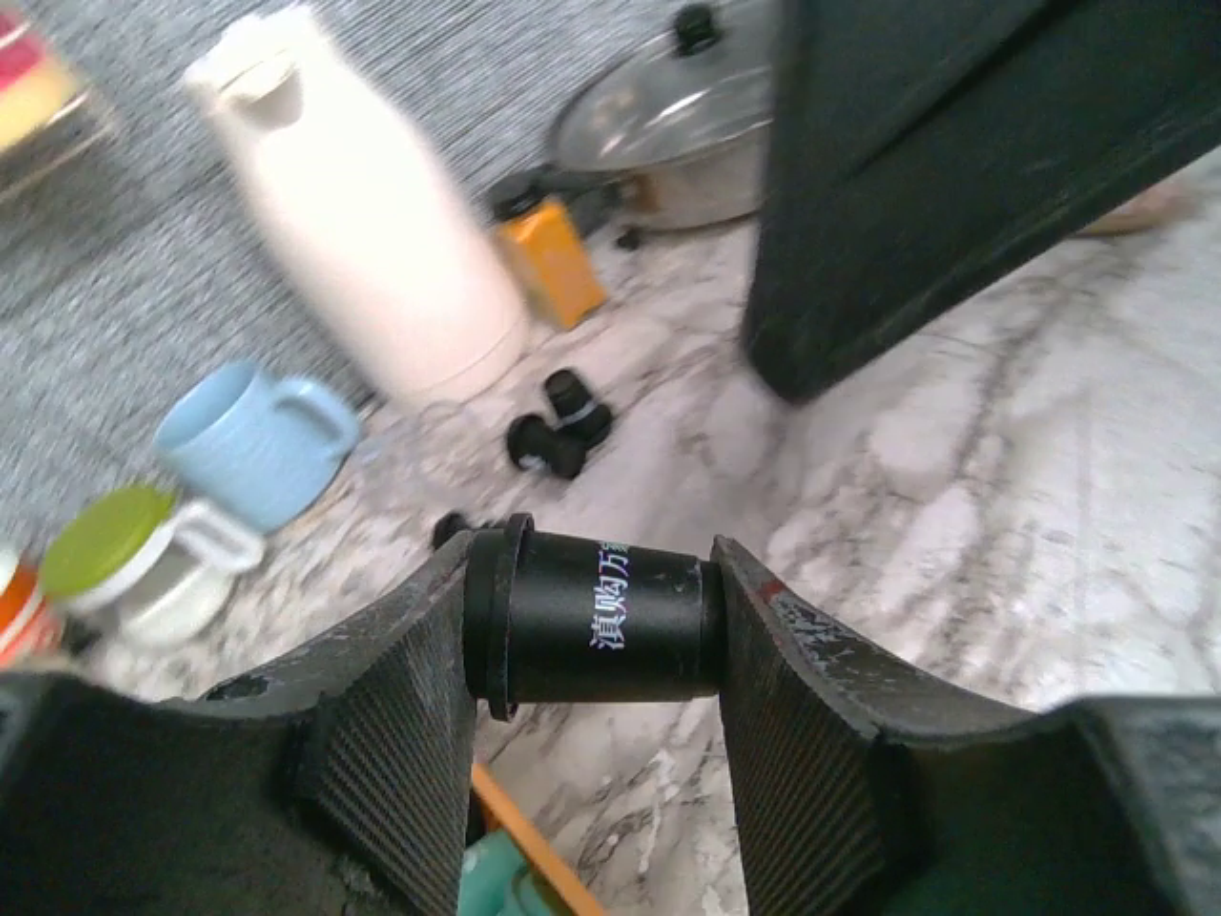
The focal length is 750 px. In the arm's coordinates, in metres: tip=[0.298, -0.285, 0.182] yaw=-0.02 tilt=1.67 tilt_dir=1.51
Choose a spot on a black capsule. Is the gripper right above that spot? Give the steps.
Black capsule: pixel (601, 617)
Spot straight below the gripper: (782, 846)
Error right in the picture ≈ 0.010 m, after correcting for the viewing angle (in raw pixels, the point is left of the landing spot)
Error up in the picture ≈ -0.026 m, after correcting for the viewing angle (in raw pixels, the point is above the landing spot)
Picture right, in the arm's axes = (cos(yaw), sin(yaw)) = (cos(-0.02), sin(-0.02)) = (1.000, -0.020)
Picture up, in the arm's axes = (-sin(yaw), cos(yaw)) = (0.020, 1.000)
Move = error right × picture right + error up × picture up = 0.010 × (1.000, -0.020) + (-0.026) × (0.020, 1.000) = (0.009, -0.026) m
New position = tip + move = (0.298, -0.285) + (0.009, -0.026) = (0.307, -0.311) m
Distance to move = √(0.009² + (-0.026)²) = 0.028 m
Lined up (within 0.02 m)? 0.028 ≥ 0.02, so no
